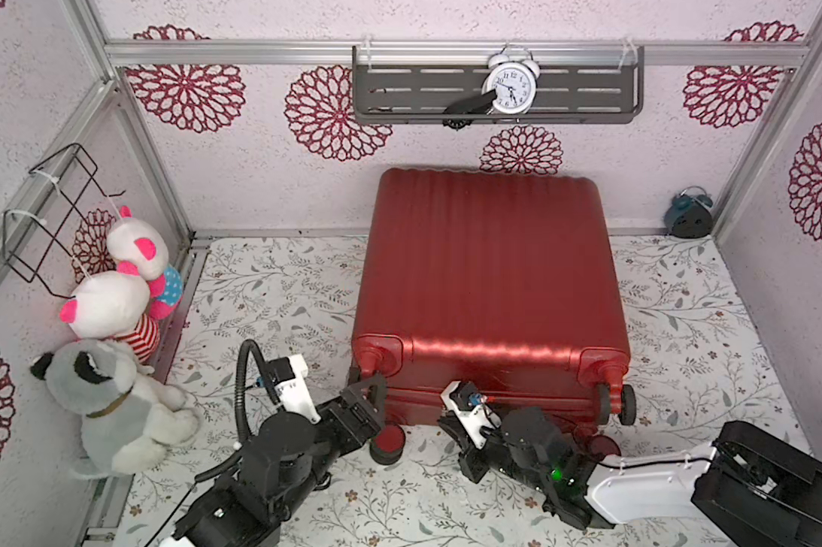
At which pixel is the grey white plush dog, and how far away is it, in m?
(122, 406), 0.845 m
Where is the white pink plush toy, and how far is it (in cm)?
(139, 249), 93.7 cm
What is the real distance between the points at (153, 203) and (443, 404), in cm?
79.3
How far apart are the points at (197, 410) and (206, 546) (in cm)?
46.9
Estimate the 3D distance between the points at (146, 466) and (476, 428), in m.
0.531
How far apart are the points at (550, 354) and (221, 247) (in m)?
0.787
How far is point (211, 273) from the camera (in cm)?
116.7
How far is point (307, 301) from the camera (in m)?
1.123
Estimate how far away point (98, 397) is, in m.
0.797
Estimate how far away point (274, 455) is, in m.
0.549
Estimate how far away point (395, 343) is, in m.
0.768
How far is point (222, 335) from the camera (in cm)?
106.9
